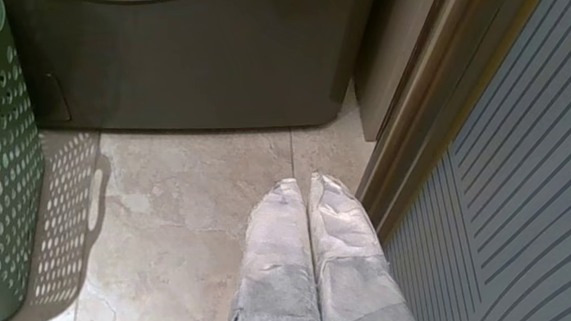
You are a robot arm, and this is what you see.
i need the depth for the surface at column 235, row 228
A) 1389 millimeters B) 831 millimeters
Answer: B) 831 millimeters
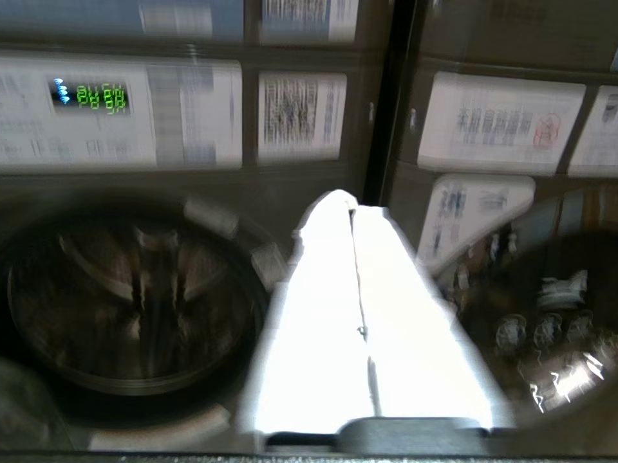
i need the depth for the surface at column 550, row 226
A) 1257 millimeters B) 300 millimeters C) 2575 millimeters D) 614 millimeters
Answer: D) 614 millimeters
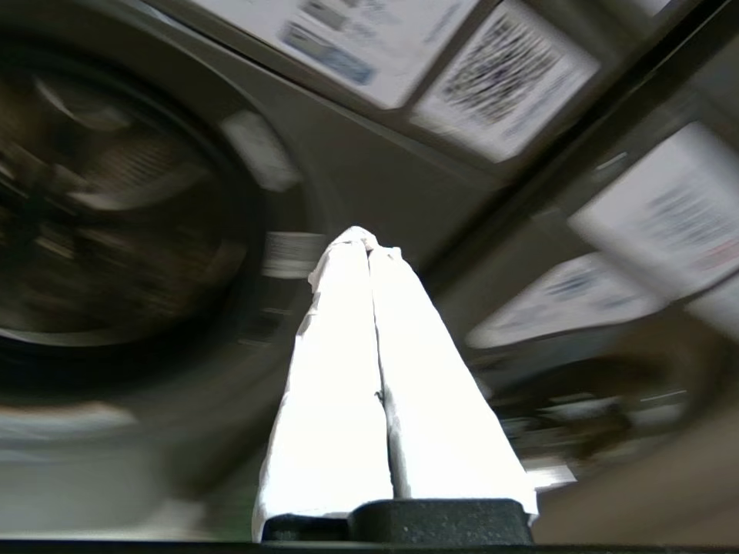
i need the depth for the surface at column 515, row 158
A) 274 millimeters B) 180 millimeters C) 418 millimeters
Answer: C) 418 millimeters
